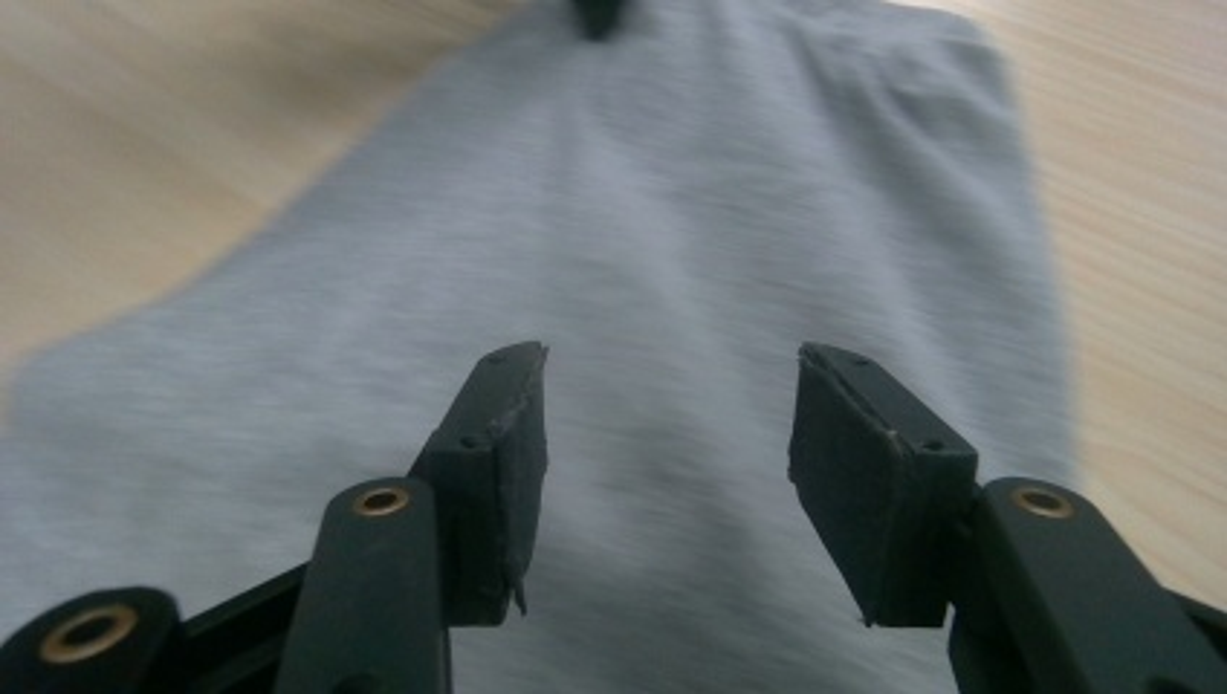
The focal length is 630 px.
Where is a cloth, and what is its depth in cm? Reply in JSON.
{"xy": [652, 218], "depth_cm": 19.9}
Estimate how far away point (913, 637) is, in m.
0.12
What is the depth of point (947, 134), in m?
0.24
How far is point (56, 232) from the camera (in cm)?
18.6
